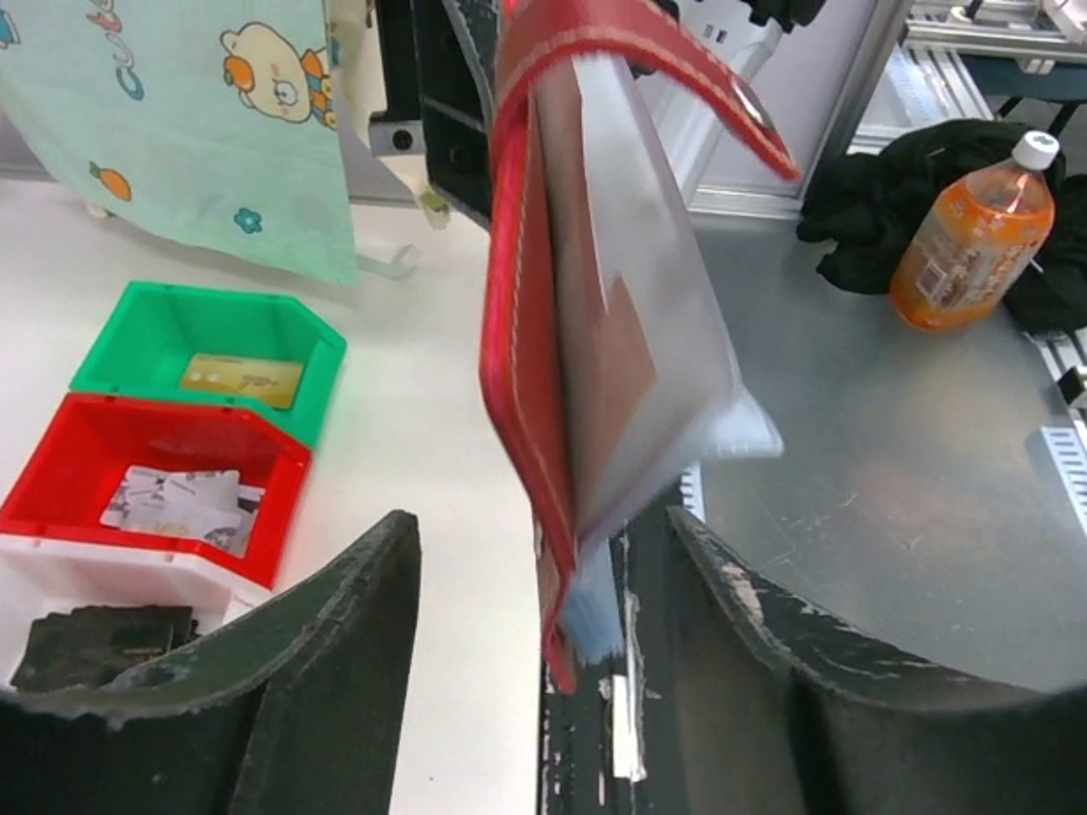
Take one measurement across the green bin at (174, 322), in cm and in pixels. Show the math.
Physical size ≈ 18.7 cm
Edge pixels: (105, 325), (335, 381)
Apparent size = sqrt((335 - 105)^2 + (381 - 325)^2) = 237 px
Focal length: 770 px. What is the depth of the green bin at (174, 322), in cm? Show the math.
Depth = focal length * physical size / apparent size = 770 * 18.7 / 237 = 60.8 cm
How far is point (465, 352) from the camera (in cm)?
72.7
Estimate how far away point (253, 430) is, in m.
0.58
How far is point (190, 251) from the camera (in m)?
0.78
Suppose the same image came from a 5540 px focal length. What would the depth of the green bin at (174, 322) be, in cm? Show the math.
Depth = focal length * physical size / apparent size = 5540 * 18.7 / 237 = 437.1 cm
